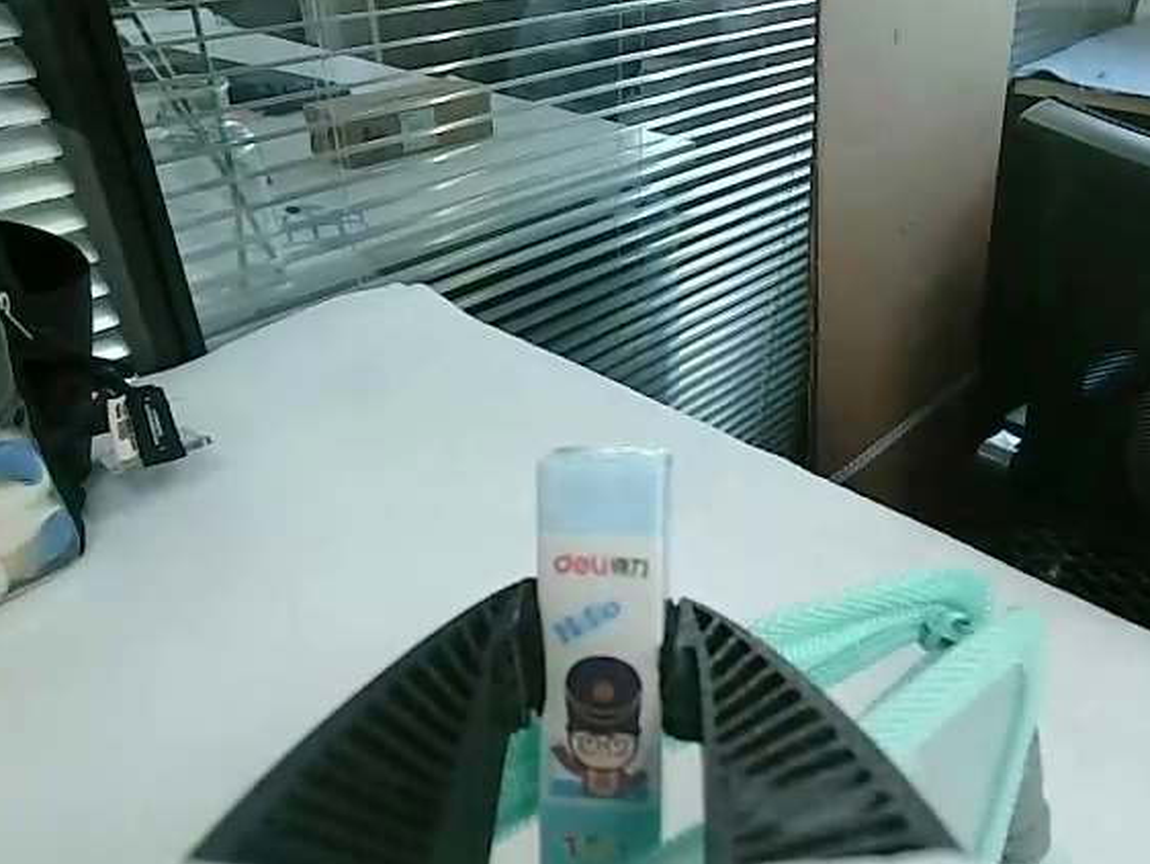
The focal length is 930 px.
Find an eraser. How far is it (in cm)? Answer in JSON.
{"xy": [604, 523], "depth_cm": 13.3}
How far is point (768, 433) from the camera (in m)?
1.270
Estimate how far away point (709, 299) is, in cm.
105.9
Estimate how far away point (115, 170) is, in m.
0.533
